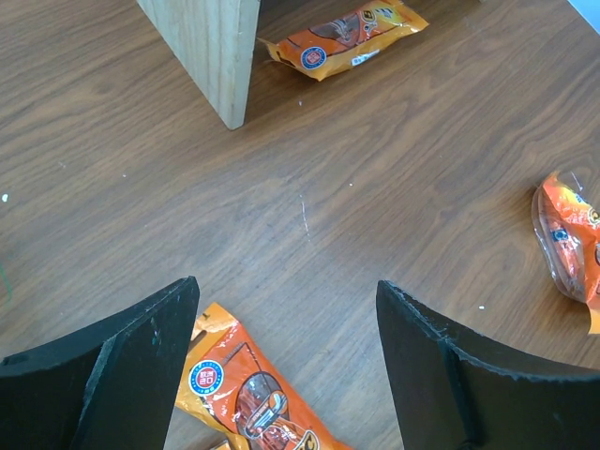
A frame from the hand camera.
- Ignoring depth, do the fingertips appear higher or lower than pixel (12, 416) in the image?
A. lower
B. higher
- B.
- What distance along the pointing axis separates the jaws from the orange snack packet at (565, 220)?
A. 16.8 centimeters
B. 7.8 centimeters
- A.
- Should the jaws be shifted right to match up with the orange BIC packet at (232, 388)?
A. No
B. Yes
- A.
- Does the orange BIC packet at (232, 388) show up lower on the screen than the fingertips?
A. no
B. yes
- B.
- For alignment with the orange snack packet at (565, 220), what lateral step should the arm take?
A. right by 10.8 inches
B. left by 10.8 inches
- A.
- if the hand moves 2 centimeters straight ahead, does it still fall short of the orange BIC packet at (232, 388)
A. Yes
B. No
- B.
